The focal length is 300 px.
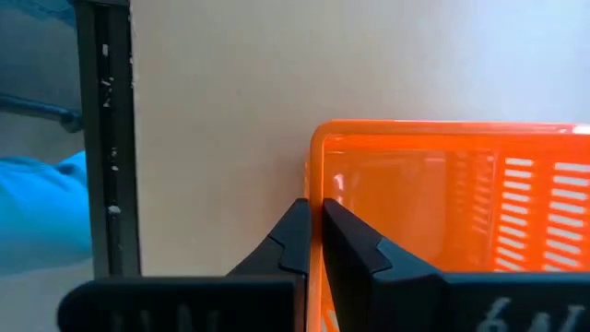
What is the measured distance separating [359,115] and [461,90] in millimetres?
78

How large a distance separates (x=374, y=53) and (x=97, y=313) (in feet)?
0.61

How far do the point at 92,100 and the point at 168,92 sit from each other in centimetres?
3.9

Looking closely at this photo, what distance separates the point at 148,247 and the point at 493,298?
19.3 centimetres

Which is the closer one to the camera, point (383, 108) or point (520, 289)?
point (520, 289)

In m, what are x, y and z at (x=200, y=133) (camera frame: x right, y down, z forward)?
(-0.056, -0.020, 0.180)

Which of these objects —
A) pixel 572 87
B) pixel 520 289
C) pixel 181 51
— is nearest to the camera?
pixel 520 289

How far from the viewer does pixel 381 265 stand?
0.06m

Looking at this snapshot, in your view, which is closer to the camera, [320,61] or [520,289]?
[520,289]

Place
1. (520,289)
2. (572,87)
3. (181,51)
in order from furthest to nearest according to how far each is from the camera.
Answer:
(572,87), (181,51), (520,289)

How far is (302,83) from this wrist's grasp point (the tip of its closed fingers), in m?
0.10

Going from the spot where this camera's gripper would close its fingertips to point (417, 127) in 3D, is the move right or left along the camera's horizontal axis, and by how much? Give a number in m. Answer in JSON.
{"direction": "right", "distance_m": 0.033}

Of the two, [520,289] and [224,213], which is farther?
[224,213]

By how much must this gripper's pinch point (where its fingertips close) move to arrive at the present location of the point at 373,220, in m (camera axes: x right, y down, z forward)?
(0.041, 0.017, 0.084)

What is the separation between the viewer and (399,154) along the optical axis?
0.19 m

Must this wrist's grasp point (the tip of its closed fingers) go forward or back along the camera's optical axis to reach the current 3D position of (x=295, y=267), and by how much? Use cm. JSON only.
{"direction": "back", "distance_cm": 4.8}

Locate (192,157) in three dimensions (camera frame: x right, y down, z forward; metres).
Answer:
(-0.062, -0.005, 0.182)

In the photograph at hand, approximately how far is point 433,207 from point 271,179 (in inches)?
4.23

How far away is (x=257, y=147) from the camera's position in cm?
18.6

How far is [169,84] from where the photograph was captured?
171 millimetres

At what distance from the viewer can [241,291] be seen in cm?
3.5

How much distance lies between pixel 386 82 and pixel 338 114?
0.04m

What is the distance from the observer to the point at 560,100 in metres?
0.23

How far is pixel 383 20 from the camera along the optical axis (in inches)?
7.10

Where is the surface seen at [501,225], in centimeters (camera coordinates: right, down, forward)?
(13.2, 3.8, 18.9)

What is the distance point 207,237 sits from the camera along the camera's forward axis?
0.634 ft

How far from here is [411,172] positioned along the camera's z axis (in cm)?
19.1
